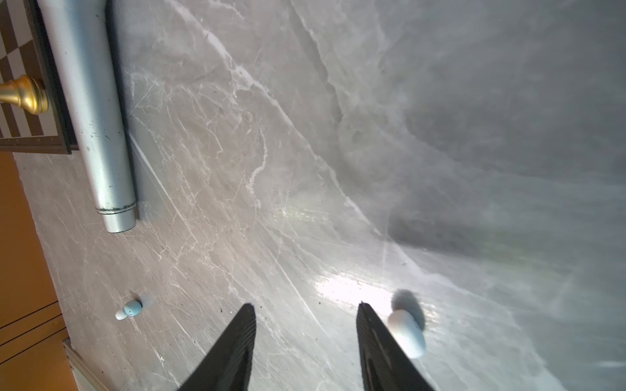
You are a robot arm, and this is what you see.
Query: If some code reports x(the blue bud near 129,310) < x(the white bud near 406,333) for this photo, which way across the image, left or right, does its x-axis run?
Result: Right.
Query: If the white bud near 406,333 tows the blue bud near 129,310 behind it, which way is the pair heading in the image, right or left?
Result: Right.
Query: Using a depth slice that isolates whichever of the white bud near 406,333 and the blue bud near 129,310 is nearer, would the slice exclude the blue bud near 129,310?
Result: Yes.
